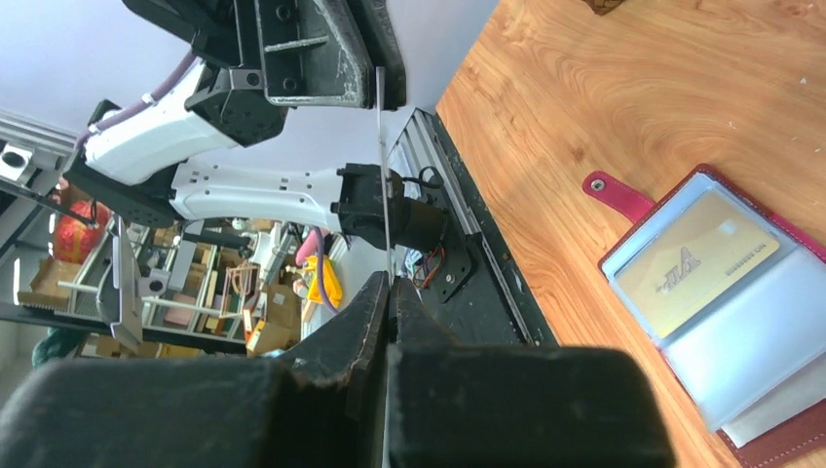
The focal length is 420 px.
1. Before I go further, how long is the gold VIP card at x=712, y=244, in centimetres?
around 9 centimetres
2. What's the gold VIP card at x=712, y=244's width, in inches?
Around 2 inches, I'd say.
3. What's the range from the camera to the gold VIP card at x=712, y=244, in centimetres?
Estimated at 25 centimetres.
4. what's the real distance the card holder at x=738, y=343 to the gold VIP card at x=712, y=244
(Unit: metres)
My estimate is 0.06 metres.
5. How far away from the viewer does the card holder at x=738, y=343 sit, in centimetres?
Estimated at 22 centimetres.
